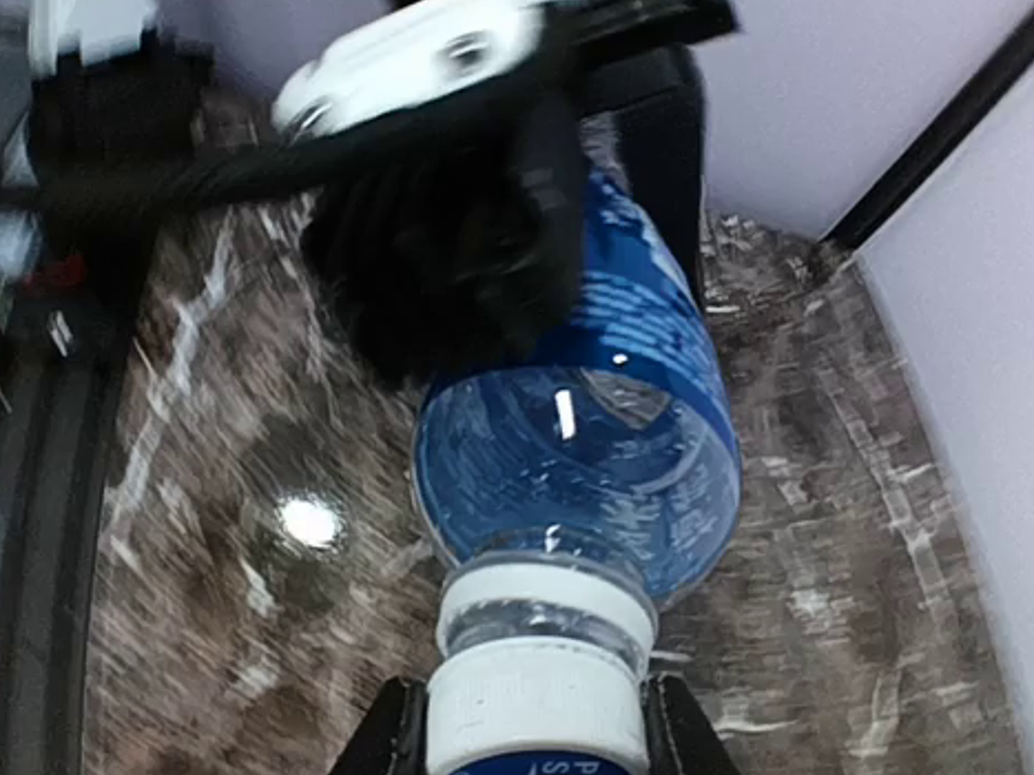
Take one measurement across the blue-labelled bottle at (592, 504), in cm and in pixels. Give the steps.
Real span ≈ 5.3 cm
Edges: (425, 512), (739, 498)
Apparent span = √((739 - 425)² + (512 - 498)²) = 314 px
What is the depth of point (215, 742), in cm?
30.4
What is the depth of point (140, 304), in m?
0.420
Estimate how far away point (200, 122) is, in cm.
52.5
